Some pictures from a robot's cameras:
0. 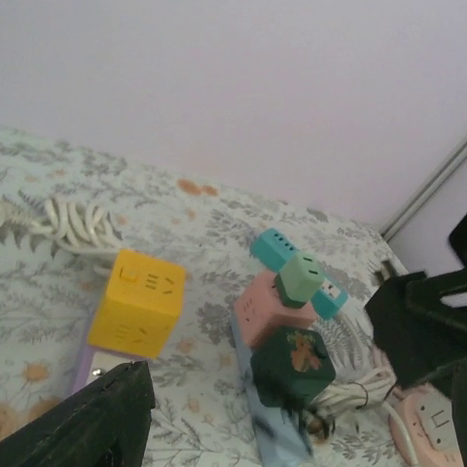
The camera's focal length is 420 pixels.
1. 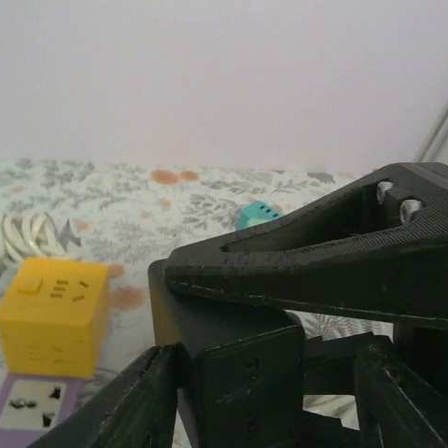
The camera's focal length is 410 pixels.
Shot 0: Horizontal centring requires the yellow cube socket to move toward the right.
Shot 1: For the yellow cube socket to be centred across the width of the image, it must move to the right.
